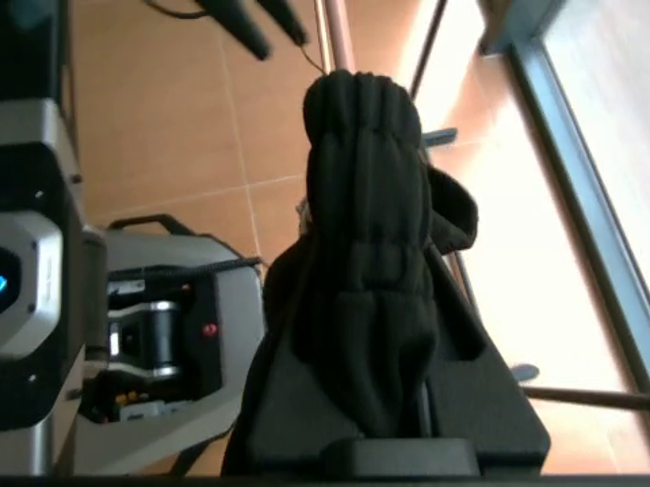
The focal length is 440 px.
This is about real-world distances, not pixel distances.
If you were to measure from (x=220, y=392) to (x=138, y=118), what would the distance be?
0.942 meters

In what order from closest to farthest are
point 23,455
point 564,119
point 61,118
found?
point 23,455 < point 61,118 < point 564,119

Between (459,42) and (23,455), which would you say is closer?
(23,455)

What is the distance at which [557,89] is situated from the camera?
137.0 centimetres

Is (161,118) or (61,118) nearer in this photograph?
(61,118)

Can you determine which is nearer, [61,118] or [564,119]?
[61,118]

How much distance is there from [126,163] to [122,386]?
2.256ft

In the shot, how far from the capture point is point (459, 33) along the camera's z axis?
4.901ft

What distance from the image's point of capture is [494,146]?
137.3cm

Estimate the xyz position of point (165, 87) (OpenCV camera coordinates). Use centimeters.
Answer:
(-52.5, -51.6, 143.9)

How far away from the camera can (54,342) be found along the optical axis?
0.413 metres

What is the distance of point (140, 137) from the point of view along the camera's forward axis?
4.577ft

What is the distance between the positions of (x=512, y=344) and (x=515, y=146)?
2.042 ft

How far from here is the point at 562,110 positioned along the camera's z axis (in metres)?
1.349

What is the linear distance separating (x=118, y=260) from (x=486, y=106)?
1195 millimetres

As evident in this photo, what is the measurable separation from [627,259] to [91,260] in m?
1.343

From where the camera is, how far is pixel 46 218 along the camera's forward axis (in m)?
0.448

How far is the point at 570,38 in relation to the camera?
1.288m

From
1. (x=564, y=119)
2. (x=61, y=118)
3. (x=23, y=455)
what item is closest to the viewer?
(x=23, y=455)

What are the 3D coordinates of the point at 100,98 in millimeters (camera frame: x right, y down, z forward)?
(-736, -478, 1433)

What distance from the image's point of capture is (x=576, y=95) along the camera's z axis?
132.3cm

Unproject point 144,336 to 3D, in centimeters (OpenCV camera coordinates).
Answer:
(-41.7, 21.4, 100.7)

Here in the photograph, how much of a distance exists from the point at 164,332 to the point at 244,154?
0.612m
